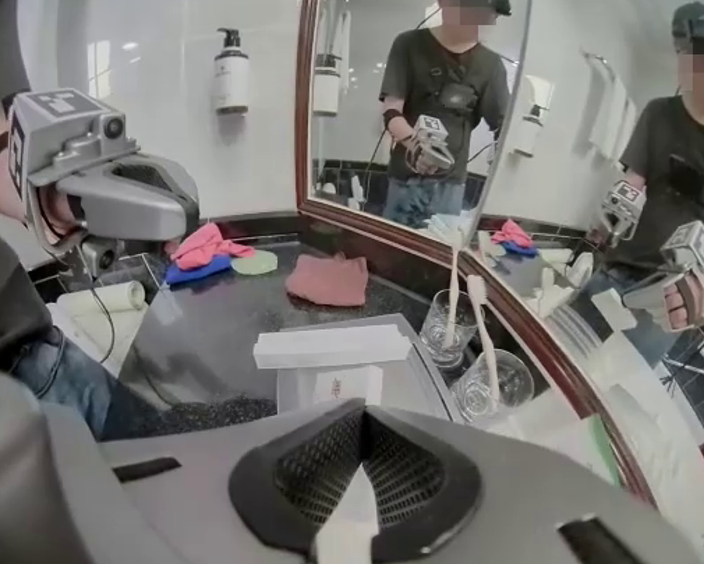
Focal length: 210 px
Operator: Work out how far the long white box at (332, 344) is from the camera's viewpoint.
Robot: 24.5 centimeters.
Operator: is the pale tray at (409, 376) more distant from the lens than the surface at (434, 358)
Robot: No.
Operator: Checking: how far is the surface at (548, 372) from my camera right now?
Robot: 17.2 centimeters.
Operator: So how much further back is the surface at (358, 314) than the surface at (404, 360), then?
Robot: 12.1 centimeters.
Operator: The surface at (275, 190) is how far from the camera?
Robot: 46.8 centimeters.
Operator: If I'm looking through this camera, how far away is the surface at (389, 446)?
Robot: 7.4 centimeters.
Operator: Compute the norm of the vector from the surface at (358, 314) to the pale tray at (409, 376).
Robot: 16.2 centimeters.
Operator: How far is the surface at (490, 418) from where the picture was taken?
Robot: 20.8 centimeters.
